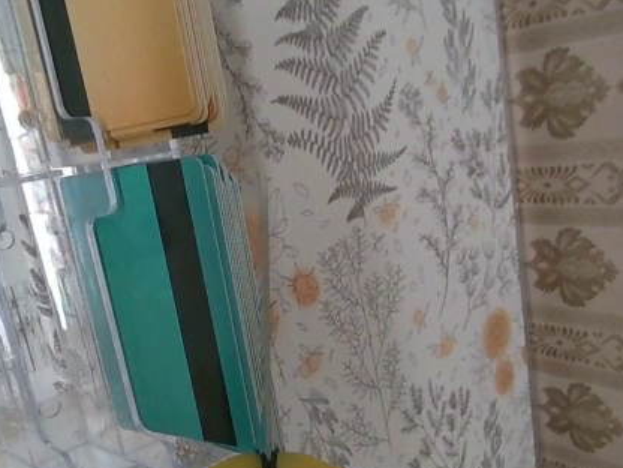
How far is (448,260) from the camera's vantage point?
0.426 meters

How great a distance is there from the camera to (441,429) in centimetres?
43.2

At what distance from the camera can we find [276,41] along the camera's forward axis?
1.029ft

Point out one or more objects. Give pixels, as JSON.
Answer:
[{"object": "teal card", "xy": [259, 422]}]

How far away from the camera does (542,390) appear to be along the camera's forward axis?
553 mm

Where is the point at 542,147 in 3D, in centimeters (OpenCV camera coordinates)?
(18.6, -6.9, 49.2)

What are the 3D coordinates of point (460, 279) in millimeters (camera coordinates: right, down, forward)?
(108, 34, 438)

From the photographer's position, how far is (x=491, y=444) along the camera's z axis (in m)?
0.481

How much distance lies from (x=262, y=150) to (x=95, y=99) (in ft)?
0.508

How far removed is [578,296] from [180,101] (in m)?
0.444

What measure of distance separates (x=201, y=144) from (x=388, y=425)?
8.97 inches

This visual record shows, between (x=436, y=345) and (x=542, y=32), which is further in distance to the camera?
(x=542, y=32)

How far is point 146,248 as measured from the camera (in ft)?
0.521

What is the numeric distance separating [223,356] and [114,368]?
0.149ft

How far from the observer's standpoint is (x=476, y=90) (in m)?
0.439

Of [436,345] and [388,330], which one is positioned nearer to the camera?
[388,330]

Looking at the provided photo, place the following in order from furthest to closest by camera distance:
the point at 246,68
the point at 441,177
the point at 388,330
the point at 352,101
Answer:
1. the point at 441,177
2. the point at 388,330
3. the point at 352,101
4. the point at 246,68

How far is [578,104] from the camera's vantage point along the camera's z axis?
464mm
